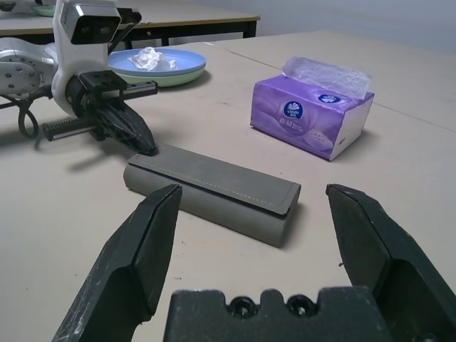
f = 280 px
Which direction, right or left, would you tug the tissue box located at (315,119) to get it nearer the middle of the image?
Left

Is the claim 'the tissue box located at (315,119) is not on the left side of the photo' correct?
Yes

